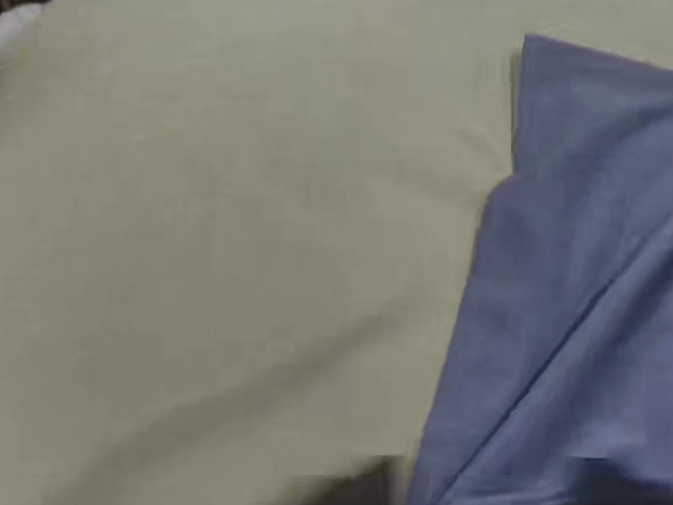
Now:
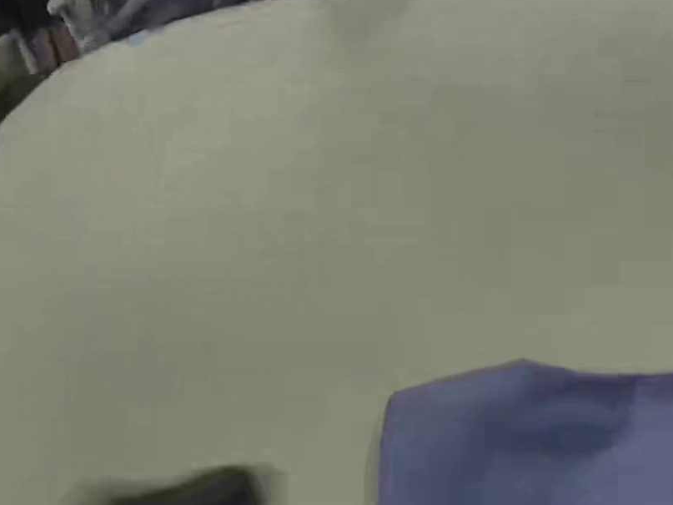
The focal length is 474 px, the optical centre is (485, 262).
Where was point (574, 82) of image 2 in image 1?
out of view
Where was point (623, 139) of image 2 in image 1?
[610, 25]
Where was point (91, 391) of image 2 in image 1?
[271, 75]
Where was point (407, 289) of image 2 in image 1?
[483, 53]
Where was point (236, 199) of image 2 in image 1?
[366, 10]
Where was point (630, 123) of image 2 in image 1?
[616, 19]
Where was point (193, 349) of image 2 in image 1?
[351, 60]
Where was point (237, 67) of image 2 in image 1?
out of view
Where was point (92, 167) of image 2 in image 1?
out of view
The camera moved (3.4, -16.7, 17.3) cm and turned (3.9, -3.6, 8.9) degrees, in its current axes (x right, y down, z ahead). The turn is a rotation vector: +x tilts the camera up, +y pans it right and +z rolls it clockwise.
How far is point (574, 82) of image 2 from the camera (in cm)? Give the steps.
In image 1: out of view, so can't triangulate
Depth ≈ 37.2 cm
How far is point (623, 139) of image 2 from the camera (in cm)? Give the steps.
In image 1: (610, 25)
Lens distortion: too large to triangulate
Depth ≈ 30.9 cm
